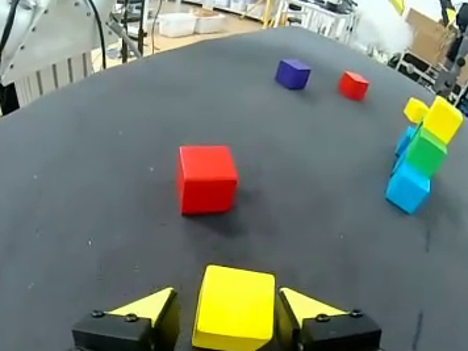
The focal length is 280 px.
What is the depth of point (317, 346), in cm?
6.7
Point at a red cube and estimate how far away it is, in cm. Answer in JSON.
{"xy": [207, 178], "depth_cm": 15.1}
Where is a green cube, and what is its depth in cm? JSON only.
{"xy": [426, 154], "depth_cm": 19.6}
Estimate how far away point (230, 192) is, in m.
0.16
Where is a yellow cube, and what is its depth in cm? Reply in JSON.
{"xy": [235, 306], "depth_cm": 9.8}
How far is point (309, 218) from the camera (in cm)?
18.2
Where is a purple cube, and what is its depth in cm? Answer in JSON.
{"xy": [295, 75], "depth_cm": 31.6}
